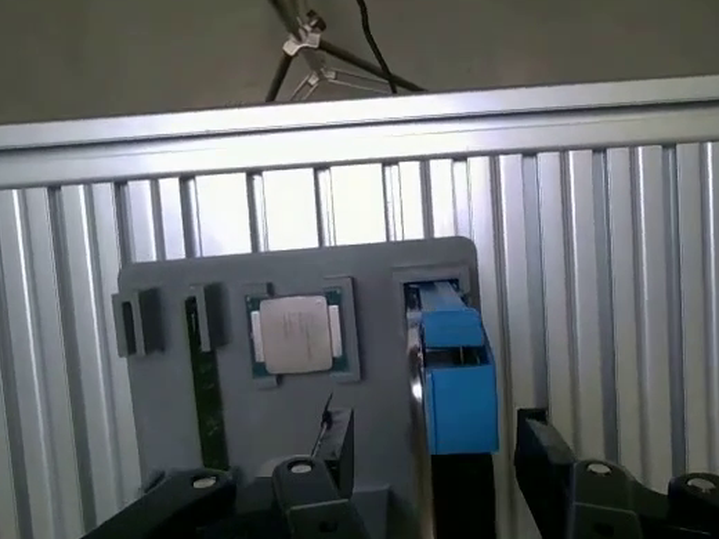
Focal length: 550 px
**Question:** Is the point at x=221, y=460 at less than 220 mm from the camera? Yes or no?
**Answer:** No.

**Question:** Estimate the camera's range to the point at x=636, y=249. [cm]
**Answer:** 30.7

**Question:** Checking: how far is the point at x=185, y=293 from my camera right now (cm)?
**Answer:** 29.8

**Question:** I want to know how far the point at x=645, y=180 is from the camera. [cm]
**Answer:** 30.4

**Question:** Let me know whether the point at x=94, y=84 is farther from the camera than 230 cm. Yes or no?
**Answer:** No.

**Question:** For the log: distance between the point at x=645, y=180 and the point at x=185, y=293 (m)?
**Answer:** 0.265

